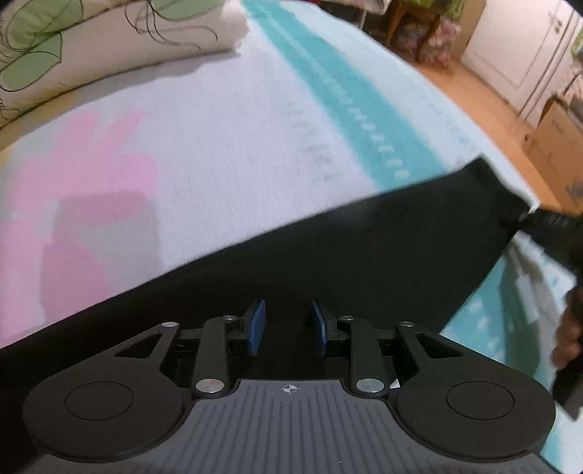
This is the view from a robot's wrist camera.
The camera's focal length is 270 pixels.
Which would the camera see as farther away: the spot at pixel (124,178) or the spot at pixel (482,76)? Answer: The spot at pixel (482,76)
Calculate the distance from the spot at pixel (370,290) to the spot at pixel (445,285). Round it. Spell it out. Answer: Three inches
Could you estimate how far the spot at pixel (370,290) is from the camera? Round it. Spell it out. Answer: Seven inches
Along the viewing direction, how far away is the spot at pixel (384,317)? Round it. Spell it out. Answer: Six inches
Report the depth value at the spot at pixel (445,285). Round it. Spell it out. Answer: Seven inches
